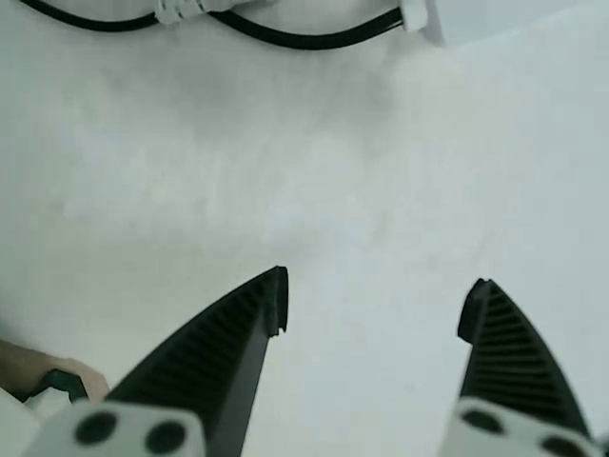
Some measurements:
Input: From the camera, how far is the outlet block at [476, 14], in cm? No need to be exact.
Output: Roughly 13 cm from the viewpoint.
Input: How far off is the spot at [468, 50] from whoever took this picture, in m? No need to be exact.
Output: Depth: 0.15 m.
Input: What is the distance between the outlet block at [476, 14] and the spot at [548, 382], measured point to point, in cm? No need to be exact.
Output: About 11 cm.
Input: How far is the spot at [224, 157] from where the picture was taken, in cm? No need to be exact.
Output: Estimated at 17 cm.
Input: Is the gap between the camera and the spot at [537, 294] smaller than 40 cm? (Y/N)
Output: Y
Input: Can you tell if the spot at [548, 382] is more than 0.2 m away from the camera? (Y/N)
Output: N
